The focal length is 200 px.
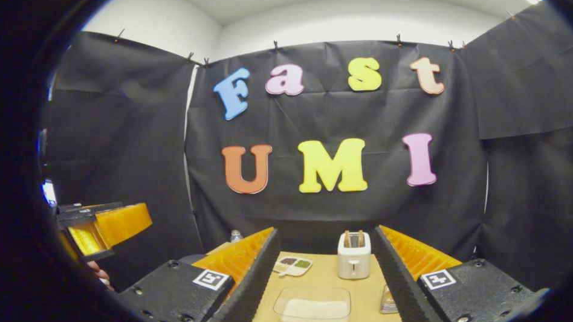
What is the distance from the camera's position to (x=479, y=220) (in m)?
0.645

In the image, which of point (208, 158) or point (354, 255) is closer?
point (354, 255)

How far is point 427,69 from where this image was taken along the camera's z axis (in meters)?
0.859

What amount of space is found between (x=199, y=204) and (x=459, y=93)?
1.877 metres

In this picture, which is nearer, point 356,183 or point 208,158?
point 356,183

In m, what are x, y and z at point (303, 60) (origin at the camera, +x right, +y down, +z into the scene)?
(0.079, -0.745, 1.112)

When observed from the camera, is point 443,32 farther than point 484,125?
Yes

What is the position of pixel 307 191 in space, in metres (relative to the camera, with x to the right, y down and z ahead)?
(0.113, 0.189, 1.033)

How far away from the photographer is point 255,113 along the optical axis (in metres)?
1.145

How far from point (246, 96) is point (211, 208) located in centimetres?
84.6

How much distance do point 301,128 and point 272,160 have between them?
0.859 ft

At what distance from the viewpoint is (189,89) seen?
1252mm

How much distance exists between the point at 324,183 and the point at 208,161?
0.743 m

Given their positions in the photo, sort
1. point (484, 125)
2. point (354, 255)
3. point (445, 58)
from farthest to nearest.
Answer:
point (445, 58), point (484, 125), point (354, 255)

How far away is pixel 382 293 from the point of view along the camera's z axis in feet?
1.522

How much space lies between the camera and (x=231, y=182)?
3.753ft

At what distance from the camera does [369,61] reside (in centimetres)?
99.5

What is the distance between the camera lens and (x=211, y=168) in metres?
1.189

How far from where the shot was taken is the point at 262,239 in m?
0.136

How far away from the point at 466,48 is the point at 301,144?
4.758 ft

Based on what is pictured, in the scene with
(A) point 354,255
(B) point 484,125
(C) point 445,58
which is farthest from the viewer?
(C) point 445,58

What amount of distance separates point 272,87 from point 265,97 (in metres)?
0.089

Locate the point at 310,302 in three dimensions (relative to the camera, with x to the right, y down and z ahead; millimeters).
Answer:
(47, 552, 498)
